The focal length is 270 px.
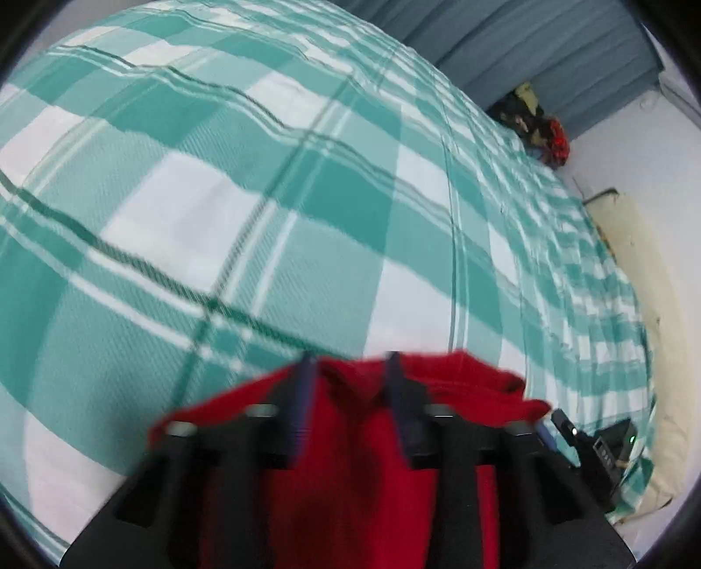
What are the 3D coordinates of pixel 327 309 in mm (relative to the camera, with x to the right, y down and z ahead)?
(-11, 11, 144)

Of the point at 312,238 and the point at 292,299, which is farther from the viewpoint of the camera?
the point at 312,238

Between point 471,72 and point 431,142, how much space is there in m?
1.67

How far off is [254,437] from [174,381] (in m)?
0.06

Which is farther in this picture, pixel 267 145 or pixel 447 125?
pixel 447 125

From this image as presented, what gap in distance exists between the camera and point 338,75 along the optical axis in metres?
0.27

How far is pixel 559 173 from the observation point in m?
1.47

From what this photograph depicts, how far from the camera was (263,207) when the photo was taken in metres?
0.14

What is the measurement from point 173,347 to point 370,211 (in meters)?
0.15

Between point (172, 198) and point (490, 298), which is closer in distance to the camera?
point (172, 198)

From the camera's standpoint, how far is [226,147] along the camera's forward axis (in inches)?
5.69

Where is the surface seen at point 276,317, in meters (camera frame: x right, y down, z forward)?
(-0.034, 0.014, 0.127)

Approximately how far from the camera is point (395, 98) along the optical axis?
32.8 centimetres

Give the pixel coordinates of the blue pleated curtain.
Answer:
(548,57)

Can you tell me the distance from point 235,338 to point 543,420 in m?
0.35

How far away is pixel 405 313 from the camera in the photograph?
174 mm

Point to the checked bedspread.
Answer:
(272,245)

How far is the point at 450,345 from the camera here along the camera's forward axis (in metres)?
0.19

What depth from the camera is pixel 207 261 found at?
0.12 metres

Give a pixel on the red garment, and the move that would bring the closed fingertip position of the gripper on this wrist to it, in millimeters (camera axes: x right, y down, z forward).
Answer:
(355, 460), offset (4, 46, -21)

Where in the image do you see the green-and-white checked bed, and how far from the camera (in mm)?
(307, 245), 151 mm
